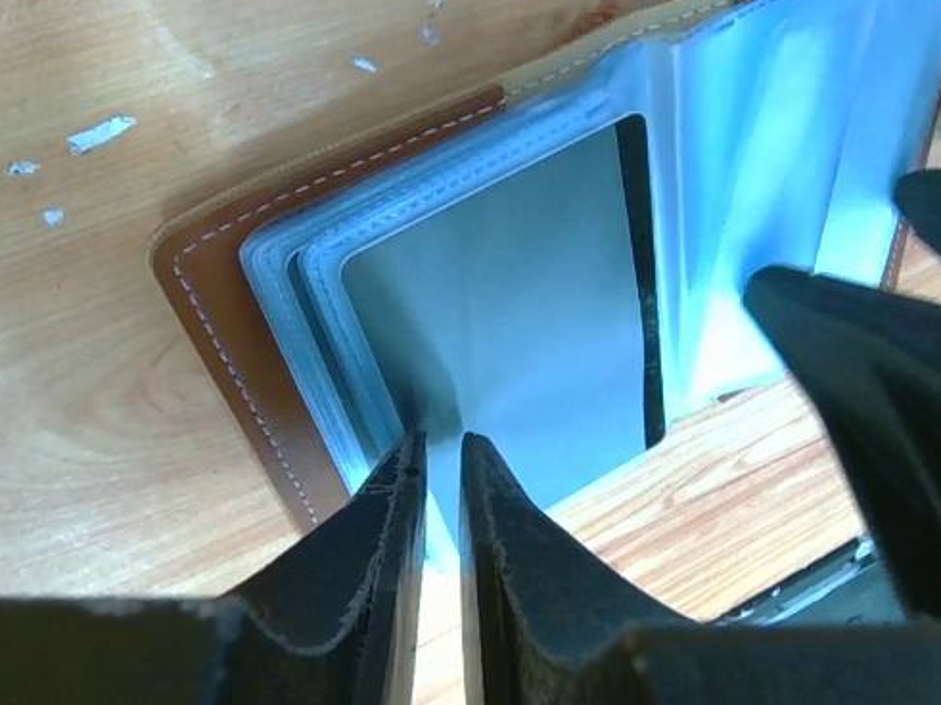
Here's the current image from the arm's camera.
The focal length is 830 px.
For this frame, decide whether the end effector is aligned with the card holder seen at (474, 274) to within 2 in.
yes
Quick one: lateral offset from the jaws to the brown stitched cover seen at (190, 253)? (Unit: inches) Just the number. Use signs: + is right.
-1.4
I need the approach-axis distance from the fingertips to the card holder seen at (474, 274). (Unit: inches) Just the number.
0.6
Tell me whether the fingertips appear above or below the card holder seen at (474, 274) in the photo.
below
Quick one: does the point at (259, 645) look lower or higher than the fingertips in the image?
lower
